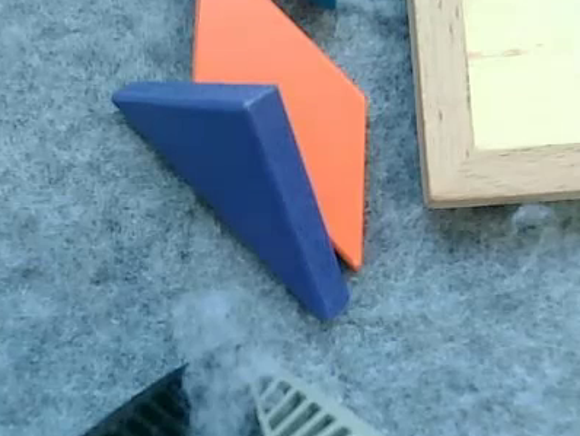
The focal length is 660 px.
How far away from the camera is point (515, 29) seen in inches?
5.35

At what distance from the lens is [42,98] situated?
147 millimetres

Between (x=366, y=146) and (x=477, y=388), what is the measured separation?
0.179ft

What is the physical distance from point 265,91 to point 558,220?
6.8 cm

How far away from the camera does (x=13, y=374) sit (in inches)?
5.44

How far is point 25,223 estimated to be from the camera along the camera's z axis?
5.64 inches

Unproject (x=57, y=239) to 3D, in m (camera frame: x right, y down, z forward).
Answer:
(-0.051, 0.005, 0.142)

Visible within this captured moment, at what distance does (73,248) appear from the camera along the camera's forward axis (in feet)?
0.465

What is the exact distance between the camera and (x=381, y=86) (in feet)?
0.469

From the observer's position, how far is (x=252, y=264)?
0.455ft

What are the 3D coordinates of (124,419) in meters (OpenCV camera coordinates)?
(-0.027, 0.032, 0.104)

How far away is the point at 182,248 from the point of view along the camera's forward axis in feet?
0.460

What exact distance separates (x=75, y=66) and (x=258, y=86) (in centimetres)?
5.7

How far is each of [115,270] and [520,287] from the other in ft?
0.278

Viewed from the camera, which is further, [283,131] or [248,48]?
[248,48]

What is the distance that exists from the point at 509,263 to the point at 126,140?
0.280ft

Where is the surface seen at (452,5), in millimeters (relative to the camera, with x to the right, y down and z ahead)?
(32, -42, 135)

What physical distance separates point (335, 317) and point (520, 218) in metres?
0.043

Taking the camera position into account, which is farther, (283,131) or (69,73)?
(69,73)

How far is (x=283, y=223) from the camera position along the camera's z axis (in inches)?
4.73
